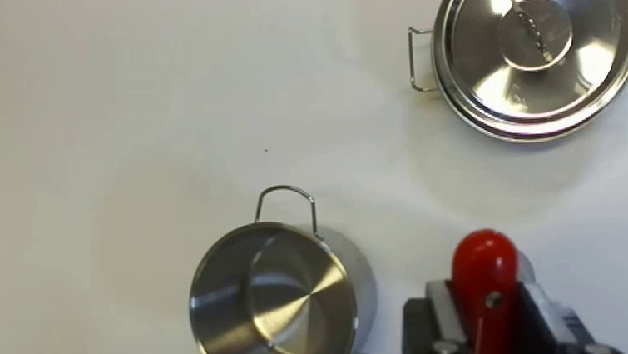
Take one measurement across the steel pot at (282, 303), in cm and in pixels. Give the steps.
Physical span ≈ 10.8 cm
Edge pixels: (198, 344), (352, 243)
Apparent span = √((352 - 198)² + (344 - 243)²) = 184 px
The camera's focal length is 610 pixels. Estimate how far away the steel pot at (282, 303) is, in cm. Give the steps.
Depth = focal length · physical span / apparent span = 610 · 10.8 / 184 = 35.8 cm
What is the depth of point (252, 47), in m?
0.398
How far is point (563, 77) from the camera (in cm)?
31.5
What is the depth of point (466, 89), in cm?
32.8
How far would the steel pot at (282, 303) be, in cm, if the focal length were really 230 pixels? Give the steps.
Depth = focal length · physical span / apparent span = 230 · 10.8 / 184 = 13.5 cm
